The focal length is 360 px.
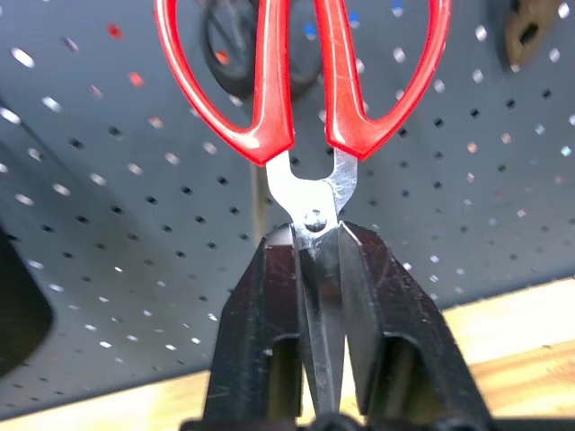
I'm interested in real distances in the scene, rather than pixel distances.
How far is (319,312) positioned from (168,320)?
25.1cm

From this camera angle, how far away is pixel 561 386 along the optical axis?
26.6 centimetres

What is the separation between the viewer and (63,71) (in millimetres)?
196

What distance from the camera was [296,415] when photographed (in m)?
0.068

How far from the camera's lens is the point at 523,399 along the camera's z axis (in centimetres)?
26.6

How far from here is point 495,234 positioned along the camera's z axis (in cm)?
30.2

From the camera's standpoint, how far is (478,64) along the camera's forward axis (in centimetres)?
21.2

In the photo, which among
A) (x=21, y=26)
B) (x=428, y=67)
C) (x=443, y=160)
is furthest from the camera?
(x=443, y=160)

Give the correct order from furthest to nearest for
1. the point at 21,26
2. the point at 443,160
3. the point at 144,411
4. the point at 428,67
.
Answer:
the point at 144,411 → the point at 443,160 → the point at 21,26 → the point at 428,67

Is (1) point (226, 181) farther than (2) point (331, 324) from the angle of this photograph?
Yes

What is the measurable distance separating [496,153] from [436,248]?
9.0cm

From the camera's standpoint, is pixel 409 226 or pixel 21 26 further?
pixel 409 226

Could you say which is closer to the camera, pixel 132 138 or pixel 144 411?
pixel 132 138

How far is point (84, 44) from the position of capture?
0.191m

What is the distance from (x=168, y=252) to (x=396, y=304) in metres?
0.232

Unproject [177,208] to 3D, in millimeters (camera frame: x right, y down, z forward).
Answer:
(-77, -5, 248)

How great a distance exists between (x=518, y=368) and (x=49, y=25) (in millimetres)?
397

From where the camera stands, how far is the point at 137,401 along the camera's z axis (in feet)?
1.111

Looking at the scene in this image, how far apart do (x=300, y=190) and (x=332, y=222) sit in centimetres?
1.3

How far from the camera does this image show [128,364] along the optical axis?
0.348m

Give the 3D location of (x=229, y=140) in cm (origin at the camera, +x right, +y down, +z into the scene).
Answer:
(-1.7, -2.3, 10.6)

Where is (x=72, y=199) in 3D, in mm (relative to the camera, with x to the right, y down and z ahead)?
(-145, -11, 238)

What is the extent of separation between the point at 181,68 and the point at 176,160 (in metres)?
0.133
